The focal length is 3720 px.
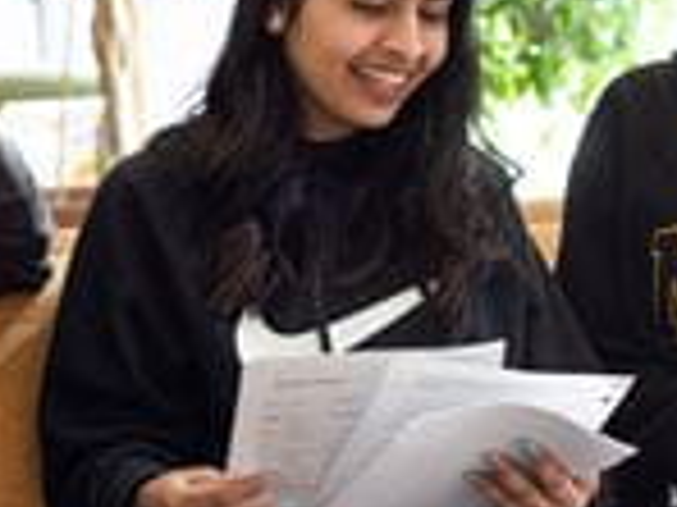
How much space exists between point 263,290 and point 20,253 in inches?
9.0

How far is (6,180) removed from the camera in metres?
3.03

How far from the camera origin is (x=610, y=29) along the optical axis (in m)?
5.20

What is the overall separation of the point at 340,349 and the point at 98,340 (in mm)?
194

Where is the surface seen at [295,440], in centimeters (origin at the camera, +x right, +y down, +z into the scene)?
(-3, 14, 274)

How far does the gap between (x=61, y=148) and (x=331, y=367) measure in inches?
132

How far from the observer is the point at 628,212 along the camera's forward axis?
3.26 meters

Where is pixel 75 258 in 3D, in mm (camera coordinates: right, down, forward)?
(-210, 4, 2981)

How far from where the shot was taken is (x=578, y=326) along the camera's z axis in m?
3.13

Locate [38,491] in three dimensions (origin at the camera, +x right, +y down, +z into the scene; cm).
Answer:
(-24, 19, 300)

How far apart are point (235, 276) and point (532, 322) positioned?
300mm

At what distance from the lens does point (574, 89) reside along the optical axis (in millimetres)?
5297

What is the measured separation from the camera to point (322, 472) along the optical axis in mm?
2773

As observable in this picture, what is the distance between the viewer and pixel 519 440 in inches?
110

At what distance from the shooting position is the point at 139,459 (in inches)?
114

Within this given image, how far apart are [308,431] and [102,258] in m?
0.30

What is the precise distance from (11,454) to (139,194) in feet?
0.78

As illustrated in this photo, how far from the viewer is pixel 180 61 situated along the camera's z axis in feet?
21.8
